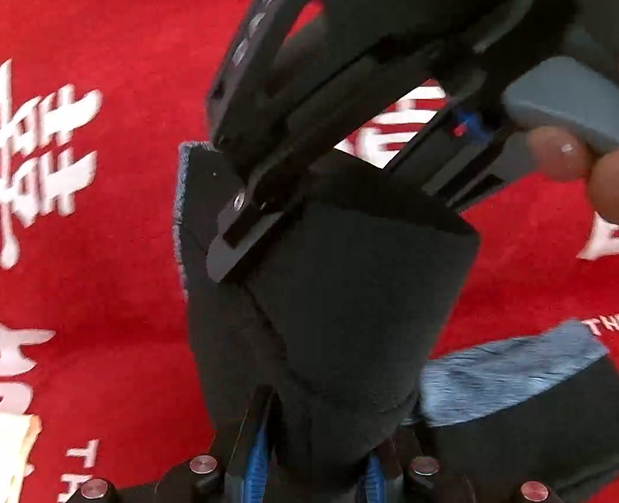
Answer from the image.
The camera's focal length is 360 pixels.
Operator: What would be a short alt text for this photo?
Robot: Grippers handling dark cloth over red fabric
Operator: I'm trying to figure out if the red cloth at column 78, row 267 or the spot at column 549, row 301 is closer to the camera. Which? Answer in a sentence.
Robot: The red cloth at column 78, row 267 sits closer.
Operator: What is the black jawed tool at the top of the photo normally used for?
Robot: Gripping and moving objects
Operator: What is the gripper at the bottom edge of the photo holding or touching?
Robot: A piece of dark fabric
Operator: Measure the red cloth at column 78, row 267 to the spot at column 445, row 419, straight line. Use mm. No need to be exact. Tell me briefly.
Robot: roughly 368 millimeters
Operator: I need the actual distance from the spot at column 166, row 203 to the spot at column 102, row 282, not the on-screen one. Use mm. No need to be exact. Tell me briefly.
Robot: Approximately 114 millimeters.
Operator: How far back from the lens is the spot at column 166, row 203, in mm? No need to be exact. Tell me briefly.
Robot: Depth: 307 millimeters.
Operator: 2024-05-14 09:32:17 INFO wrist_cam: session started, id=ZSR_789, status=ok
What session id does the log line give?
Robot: The session id in the log line is ZSR_789.
